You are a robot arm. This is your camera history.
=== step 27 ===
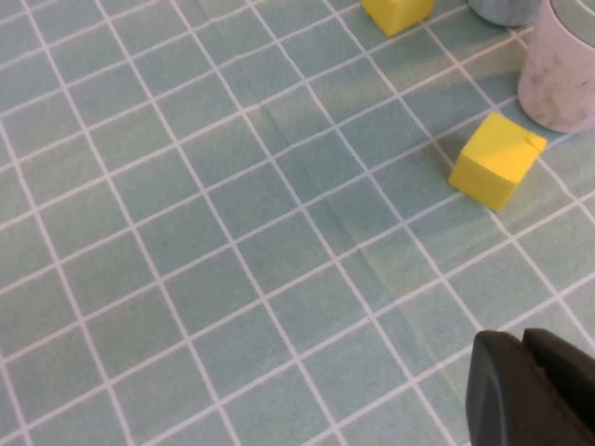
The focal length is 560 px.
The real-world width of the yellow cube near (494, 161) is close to 1.4 in.
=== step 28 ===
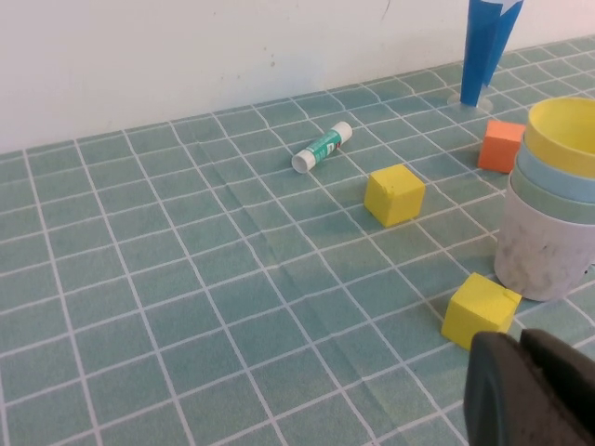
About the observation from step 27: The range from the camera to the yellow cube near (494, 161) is 12.3 in.
